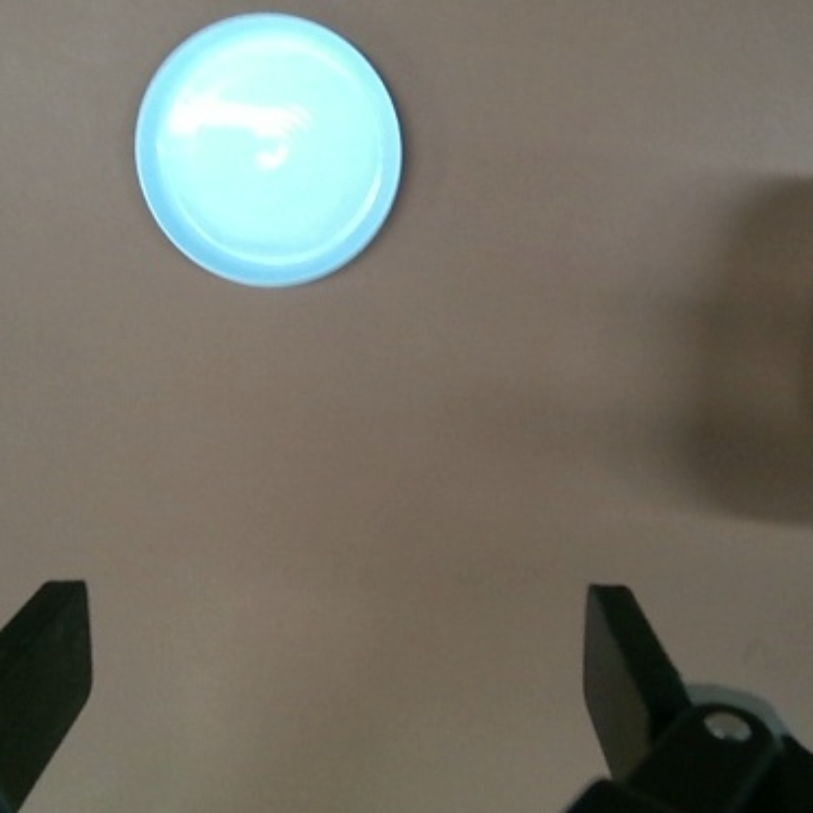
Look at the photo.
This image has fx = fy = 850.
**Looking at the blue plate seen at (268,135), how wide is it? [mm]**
185 millimeters

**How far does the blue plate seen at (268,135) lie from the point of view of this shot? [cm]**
59.5 centimeters

